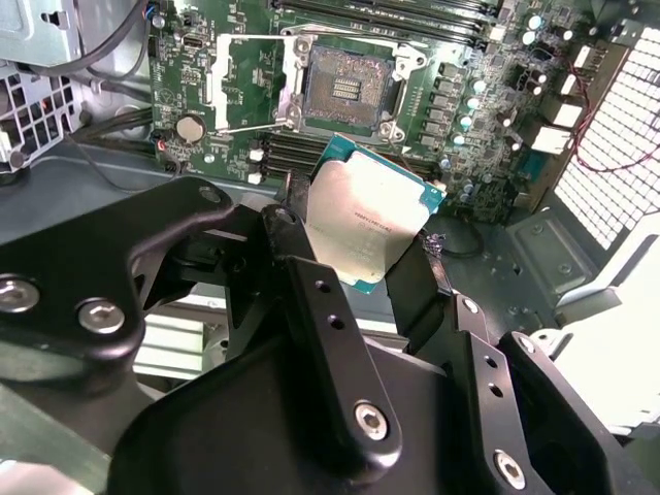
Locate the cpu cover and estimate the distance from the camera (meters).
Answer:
[291,77], 0.285 meters

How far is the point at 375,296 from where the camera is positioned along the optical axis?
0.855 ft

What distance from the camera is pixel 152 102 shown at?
30.8 centimetres

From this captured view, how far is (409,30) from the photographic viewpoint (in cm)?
27.3

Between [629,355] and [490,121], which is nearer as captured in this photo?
[629,355]

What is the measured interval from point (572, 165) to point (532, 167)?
40 mm

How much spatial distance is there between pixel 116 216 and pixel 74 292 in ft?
0.078

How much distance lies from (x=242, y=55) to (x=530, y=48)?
0.655 ft

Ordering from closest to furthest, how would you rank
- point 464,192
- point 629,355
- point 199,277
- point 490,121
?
point 199,277
point 629,355
point 490,121
point 464,192

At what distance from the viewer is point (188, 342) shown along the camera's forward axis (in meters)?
0.499

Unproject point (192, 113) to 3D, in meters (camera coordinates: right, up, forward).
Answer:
(-0.104, 0.101, 0.312)

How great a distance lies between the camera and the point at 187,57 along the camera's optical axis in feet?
0.946

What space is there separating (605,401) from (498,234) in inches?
5.28

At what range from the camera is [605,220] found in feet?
0.802

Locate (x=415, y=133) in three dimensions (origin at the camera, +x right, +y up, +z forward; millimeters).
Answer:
(67, 87, 316)

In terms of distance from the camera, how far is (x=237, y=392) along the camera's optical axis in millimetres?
65

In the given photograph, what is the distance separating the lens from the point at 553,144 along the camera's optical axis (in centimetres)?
28.8

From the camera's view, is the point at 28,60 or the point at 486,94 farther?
the point at 486,94
